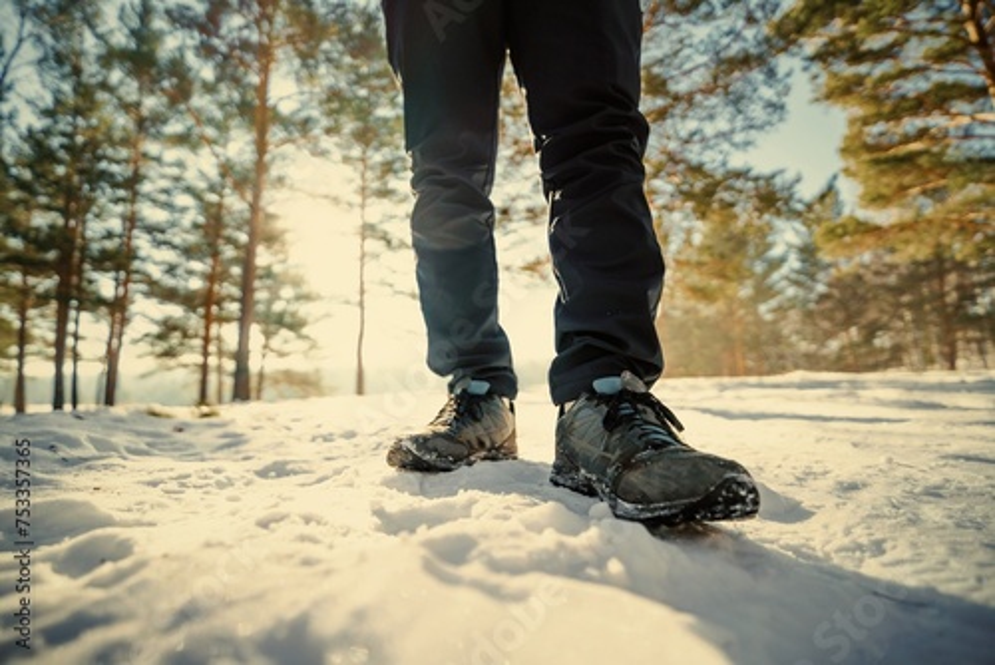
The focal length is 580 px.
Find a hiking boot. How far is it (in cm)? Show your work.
Location: (645, 460)
Endpoints: (560, 417), (755, 514)
Apparent size = √((755 - 560)² + (514 - 417)²) = 218 px
Real size ≈ 26.4 cm
Distance from the camera = focal length × real size / apparent size = 580 × 26.4 / 218 = 70.2 cm
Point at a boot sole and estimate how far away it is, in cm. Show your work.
Location: (671, 512)
Endpoints: (550, 480), (759, 508)
Apparent size = √((759 - 550)² + (508 - 480)²) = 211 px
Real size ≈ 22.3 cm
Distance from the camera = focal length × real size / apparent size = 580 × 22.3 / 211 = 61.3 cm
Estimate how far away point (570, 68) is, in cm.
91.8
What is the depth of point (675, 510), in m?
0.625
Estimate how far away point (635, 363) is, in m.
0.856
